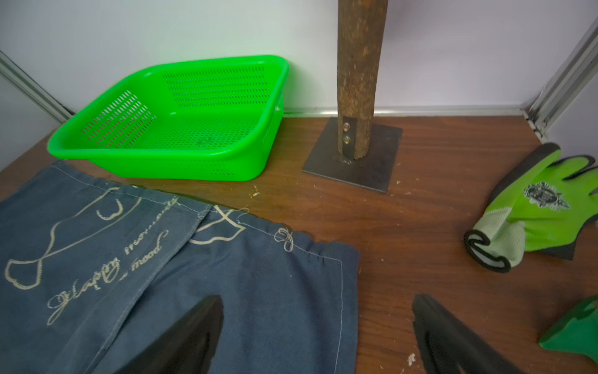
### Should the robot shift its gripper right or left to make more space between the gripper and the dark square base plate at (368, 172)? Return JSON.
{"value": "left"}

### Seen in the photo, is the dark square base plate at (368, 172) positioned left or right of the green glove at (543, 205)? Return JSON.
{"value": "left"}

